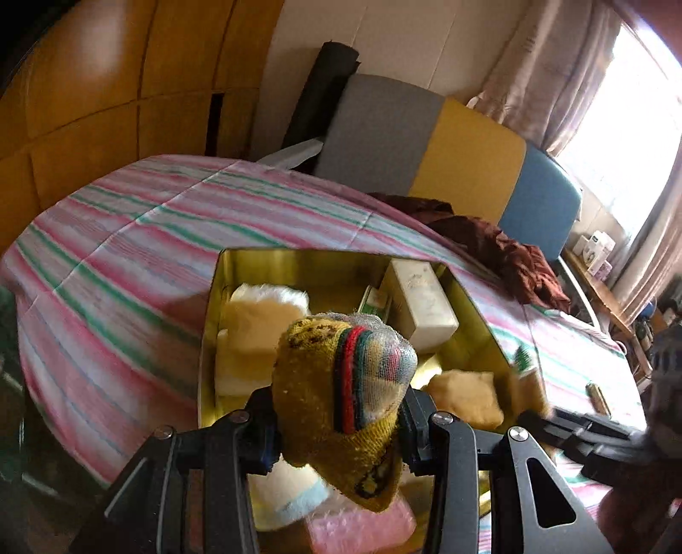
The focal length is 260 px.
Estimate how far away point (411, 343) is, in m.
0.25
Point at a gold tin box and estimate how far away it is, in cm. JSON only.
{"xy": [470, 310], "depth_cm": 28.0}
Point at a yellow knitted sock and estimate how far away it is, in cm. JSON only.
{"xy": [341, 396], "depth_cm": 7.4}
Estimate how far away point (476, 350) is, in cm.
26.9
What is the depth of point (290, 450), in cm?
8.0
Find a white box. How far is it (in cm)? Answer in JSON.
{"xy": [420, 305], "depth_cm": 25.5}
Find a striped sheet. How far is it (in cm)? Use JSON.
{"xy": [128, 239], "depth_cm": 28.1}
